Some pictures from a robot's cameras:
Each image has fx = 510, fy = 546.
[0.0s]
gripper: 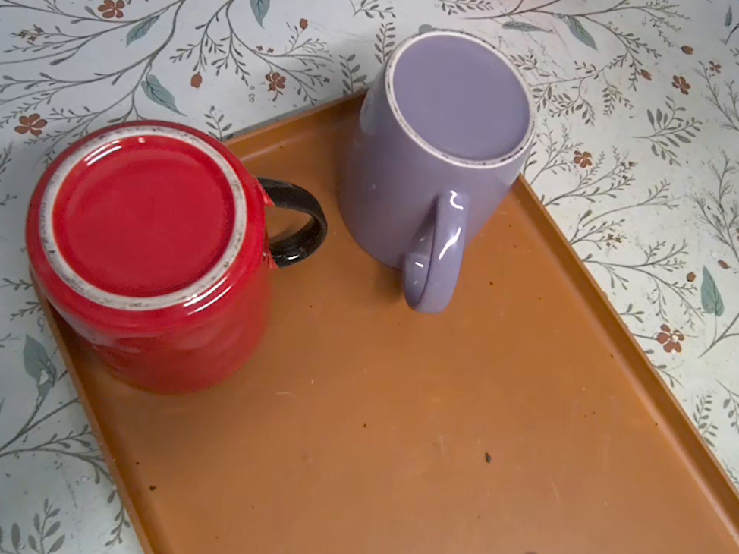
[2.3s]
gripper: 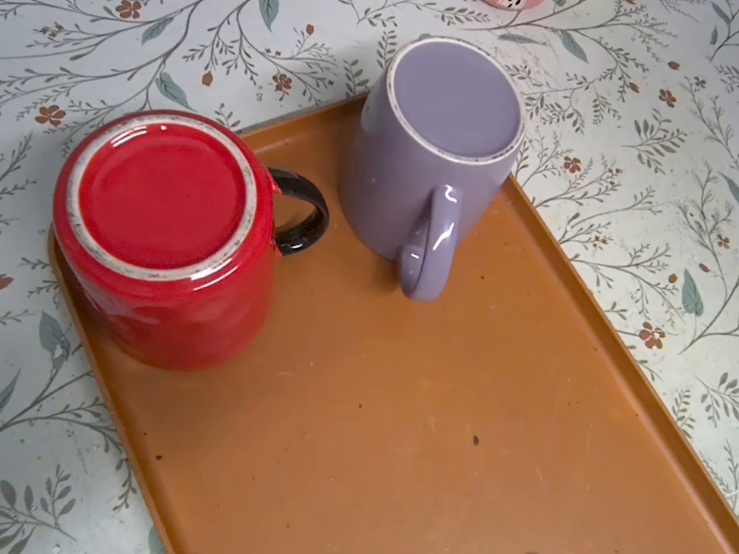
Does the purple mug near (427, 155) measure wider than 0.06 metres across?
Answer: Yes
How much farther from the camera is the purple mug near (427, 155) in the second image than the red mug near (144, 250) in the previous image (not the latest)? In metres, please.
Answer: 0.056 metres
